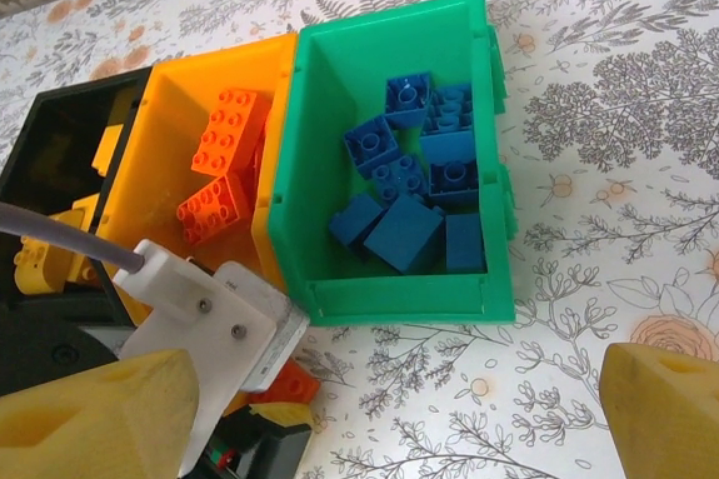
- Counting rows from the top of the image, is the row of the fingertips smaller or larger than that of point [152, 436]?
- Smaller.
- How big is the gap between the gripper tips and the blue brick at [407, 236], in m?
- Around 0.182m.
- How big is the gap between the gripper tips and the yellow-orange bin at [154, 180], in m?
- Around 0.290m.
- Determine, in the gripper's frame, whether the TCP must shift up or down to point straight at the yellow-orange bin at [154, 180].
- Down.
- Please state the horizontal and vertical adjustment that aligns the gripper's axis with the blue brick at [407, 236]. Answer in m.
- Right: 0.008m, down: 0.072m.
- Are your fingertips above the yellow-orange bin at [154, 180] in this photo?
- No.
